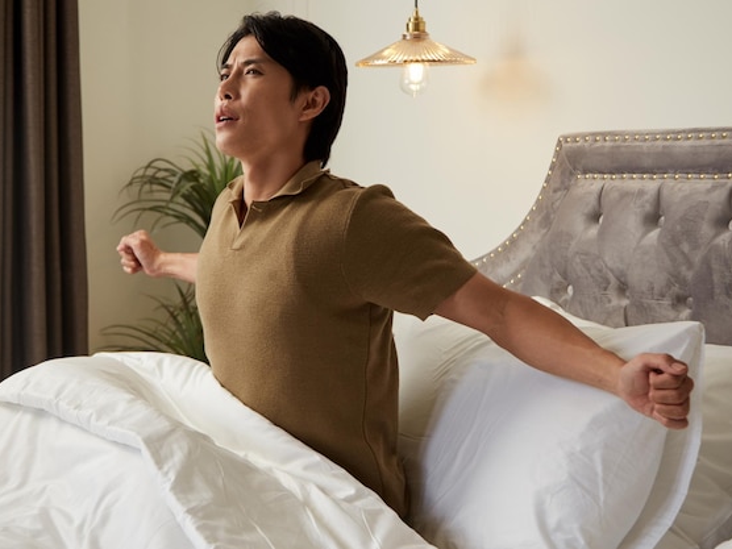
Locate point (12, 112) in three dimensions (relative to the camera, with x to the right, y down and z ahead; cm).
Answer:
(-113, -52, 337)

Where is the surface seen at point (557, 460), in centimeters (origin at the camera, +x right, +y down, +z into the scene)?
(28, 27, 154)

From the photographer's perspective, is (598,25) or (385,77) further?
(385,77)

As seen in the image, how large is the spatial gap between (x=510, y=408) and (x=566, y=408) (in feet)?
0.38

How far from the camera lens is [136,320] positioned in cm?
401

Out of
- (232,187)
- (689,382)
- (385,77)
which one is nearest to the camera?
(689,382)

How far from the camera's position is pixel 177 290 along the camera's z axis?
161 inches

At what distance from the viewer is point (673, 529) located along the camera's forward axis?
1.61 m

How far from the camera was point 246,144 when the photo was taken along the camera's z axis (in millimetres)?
1884

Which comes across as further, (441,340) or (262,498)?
(441,340)

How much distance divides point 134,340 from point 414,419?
7.79ft

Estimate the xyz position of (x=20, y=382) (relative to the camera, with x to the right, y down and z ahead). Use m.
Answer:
(-0.62, 0.19, 1.89)

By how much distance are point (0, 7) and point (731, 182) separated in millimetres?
2305

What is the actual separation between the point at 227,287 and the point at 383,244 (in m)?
0.32

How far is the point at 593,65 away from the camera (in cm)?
256

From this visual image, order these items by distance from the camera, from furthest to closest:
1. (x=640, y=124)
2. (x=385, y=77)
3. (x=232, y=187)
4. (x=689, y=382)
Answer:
(x=385, y=77) → (x=640, y=124) → (x=232, y=187) → (x=689, y=382)

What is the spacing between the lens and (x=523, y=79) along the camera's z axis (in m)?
2.77

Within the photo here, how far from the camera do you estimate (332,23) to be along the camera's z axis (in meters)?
3.54

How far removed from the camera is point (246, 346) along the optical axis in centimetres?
174

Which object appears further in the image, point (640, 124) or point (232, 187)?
point (640, 124)

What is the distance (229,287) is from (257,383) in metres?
0.17

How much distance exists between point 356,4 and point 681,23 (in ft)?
4.39

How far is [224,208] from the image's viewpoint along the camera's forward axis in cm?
198
